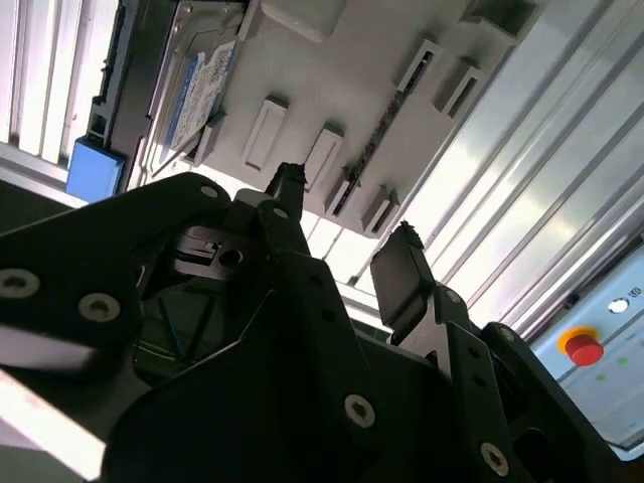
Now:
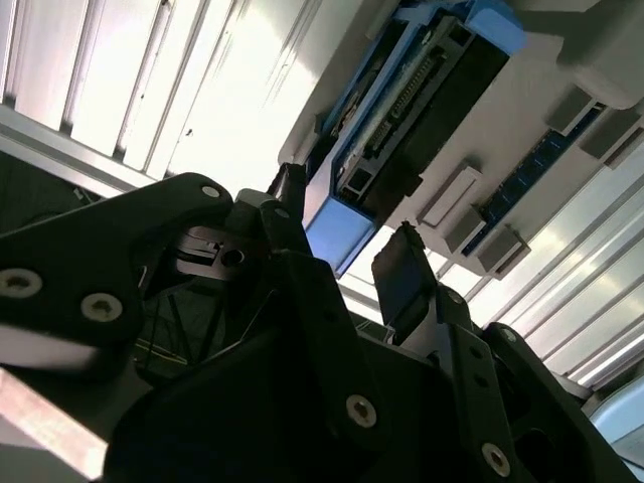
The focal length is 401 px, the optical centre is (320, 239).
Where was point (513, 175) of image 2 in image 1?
[373, 136]
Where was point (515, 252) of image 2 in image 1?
[386, 209]
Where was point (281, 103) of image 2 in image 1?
hidden
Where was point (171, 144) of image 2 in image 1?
[59, 128]
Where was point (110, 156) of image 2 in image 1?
[7, 143]
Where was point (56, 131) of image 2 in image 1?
out of view
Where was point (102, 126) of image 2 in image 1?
out of view
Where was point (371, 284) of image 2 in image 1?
hidden
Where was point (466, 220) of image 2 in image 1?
[337, 183]
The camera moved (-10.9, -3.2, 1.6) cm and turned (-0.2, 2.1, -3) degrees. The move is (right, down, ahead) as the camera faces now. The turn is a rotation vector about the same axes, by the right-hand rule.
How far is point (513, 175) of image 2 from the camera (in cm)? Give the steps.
In image 1: (373, 136)
Lens distortion: small
Without the rotation = (373, 136) rotated by (0.2, -2.1, 3) degrees = (363, 137)
Shift in x = 363 - 513 = -150 px
Pixels from centre = 363 - 320 = 43 px
Depth = (focal length · move right - pixels from centre · move ahead) / shift = (401 · (-10.9) - 43 · 1.6) / (-150) = (-4370.9 - 68.8) / (-150) = -4439.7 / (-150) = 29.6 cm
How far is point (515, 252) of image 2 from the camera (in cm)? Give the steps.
In image 1: (386, 209)
Lens distortion: small
Without the rotation = (386, 209) rotated by (0.2, -2.1, 3) degrees = (373, 211)
Shift in x = 373 - 515 = -142 px
Pixels from centre = 373 - 320 = 53 px
Depth = (focal length · move right - pixels from centre · move ahead) / shift = (401 · (-10.9) - 53 · 1.6) / (-142) = (-4370.9 - 84.8) / (-142) = -4455.7 / (-142) = 31.4 cm
